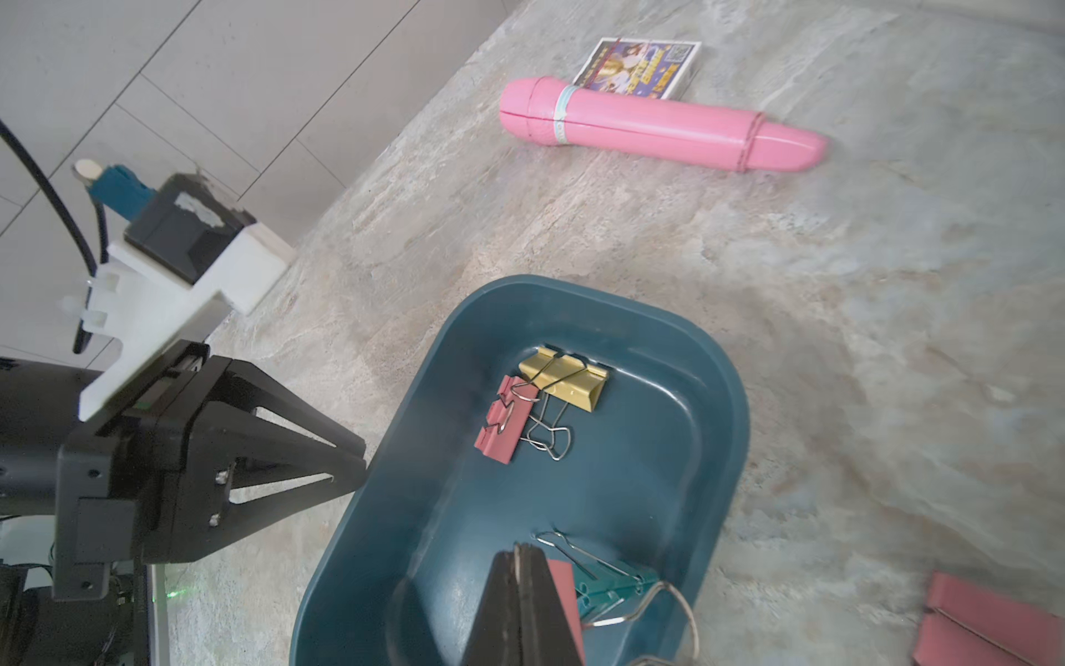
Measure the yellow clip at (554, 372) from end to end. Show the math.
Actual span ≈ 5.2 cm
Endpoints: (524, 360), (600, 392)
Span in pixels = √((600 − 524)² + (392 − 360)²) = 82 px
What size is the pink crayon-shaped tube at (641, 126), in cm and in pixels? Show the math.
Actual span ≈ 23.0 cm
Endpoints: (500, 103), (821, 157)
Span in pixels = √((821 − 500)² + (157 − 103)²) = 326 px
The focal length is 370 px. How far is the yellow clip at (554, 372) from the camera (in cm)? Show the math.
Distance = focal length × actual span ÷ span in pixels = 370 × 5.2 ÷ 82 = 23.5 cm
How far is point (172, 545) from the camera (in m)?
0.159
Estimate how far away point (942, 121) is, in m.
0.208
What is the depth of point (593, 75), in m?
0.308
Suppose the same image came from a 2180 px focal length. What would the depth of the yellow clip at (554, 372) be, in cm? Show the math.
Distance = focal length × actual span ÷ span in pixels = 2180 × 5.2 ÷ 82 = 138.2 cm
